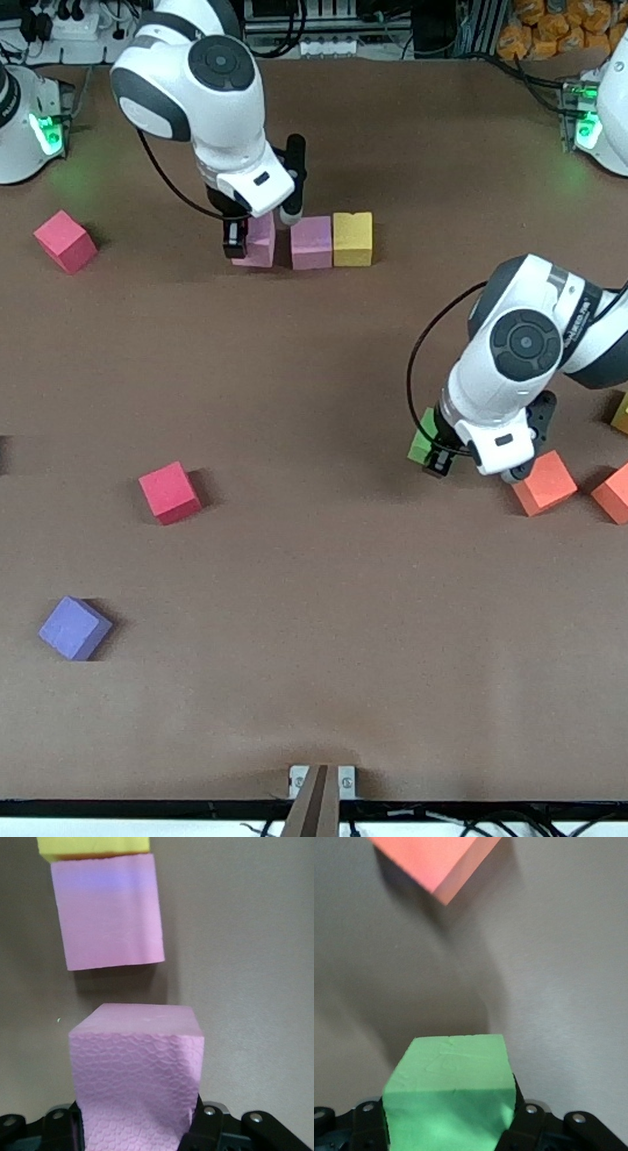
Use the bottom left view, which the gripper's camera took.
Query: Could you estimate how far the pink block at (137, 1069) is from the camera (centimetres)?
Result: It's about 11.3 centimetres away.
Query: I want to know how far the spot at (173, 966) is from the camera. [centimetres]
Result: Close to 21.1 centimetres.
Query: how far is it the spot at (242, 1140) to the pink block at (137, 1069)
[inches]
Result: Looks like 2.0 inches.
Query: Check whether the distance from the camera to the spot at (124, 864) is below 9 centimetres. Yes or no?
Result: no
